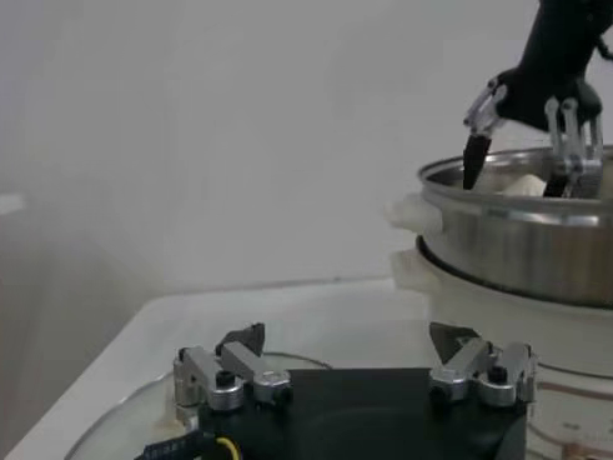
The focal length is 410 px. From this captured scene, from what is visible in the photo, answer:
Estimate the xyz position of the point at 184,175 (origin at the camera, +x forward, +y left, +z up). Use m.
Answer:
(0.676, 0.197, 0.088)

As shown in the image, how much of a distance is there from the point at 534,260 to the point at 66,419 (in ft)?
1.581

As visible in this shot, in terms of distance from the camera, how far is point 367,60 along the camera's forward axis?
0.616 meters

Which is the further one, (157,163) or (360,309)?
(157,163)

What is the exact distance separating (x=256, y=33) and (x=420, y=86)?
25.9 cm

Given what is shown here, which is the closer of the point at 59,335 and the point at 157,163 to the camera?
the point at 157,163

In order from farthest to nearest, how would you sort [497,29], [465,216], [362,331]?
1. [497,29]
2. [362,331]
3. [465,216]

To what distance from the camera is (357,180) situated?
0.669 meters

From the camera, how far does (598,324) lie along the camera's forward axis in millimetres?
263

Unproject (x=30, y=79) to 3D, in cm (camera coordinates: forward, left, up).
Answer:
(64.3, 41.9, 22.9)

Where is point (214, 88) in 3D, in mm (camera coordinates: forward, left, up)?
(637, 141, 217)

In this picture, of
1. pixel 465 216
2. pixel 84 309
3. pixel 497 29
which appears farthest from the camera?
pixel 84 309

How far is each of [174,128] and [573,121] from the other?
55.1cm

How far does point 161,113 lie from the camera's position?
2.134 feet

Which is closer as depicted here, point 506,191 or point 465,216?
point 465,216

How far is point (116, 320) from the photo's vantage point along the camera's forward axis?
2.459ft

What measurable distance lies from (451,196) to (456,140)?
36.7 centimetres

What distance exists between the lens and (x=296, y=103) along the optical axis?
0.639 metres

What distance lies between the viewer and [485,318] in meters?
0.317

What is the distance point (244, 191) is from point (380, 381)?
547mm

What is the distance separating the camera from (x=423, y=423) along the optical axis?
0.137 meters

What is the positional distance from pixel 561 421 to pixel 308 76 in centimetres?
53.6

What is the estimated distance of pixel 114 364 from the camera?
53.5 cm
